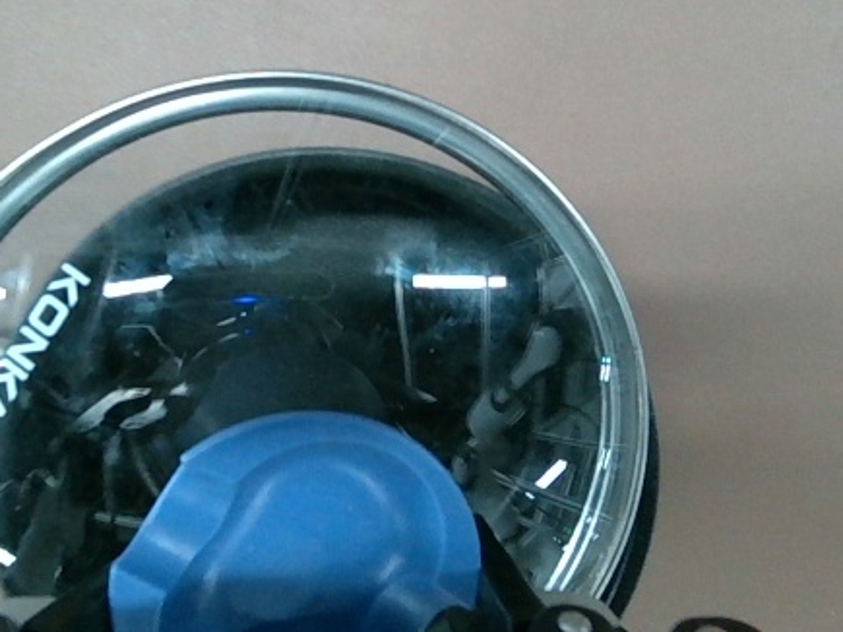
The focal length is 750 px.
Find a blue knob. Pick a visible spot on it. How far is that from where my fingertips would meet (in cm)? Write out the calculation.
Where the fingertips would meet: at (323, 542), depth: about 16.4 cm
Blue knob: at (297, 549), depth: about 11.7 cm
Forward = object depth - fingertip depth = 11.7 - 16.4 = -4.7 cm
Right of the fingertips: about -0.1 cm
Down from the fingertips: about -1.7 cm
Distance = sqrt(forward^2 + right^2 + down^2) = sqrt((-4.7)^2 + (-0.1)^2 + (-1.7)^2) = 5.0 cm
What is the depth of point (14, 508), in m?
0.162
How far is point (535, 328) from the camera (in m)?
0.178
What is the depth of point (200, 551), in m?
0.116
